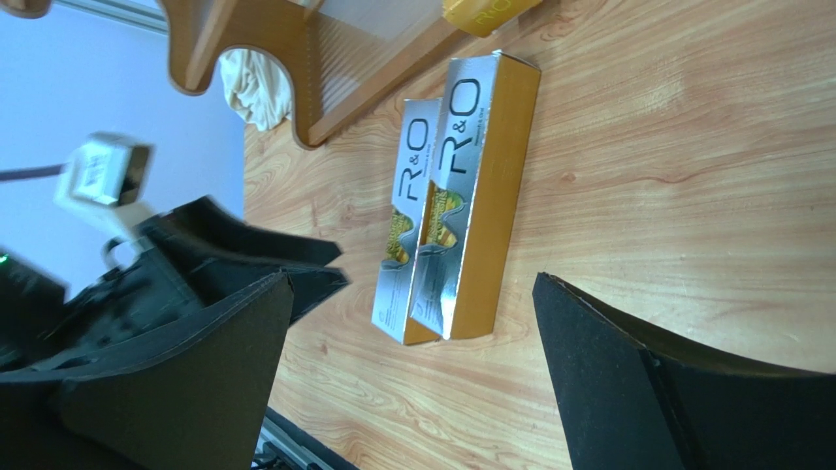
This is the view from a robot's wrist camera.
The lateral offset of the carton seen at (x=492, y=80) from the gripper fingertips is 4.8 centimeters right.
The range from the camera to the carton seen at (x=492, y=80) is 25.5 centimeters.
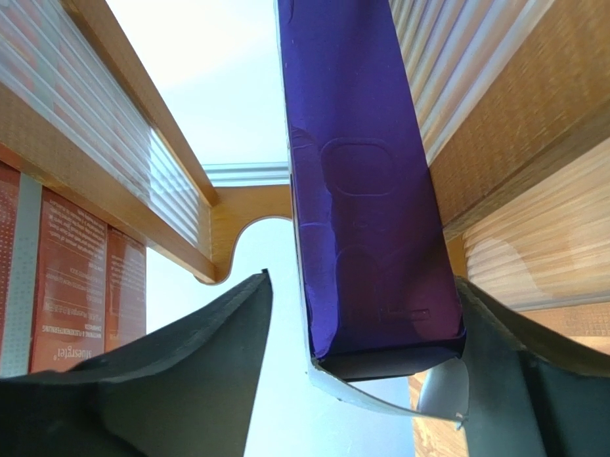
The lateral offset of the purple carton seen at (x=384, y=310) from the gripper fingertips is 0.7 centimeters right.
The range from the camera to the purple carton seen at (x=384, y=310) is 10.3 centimeters.
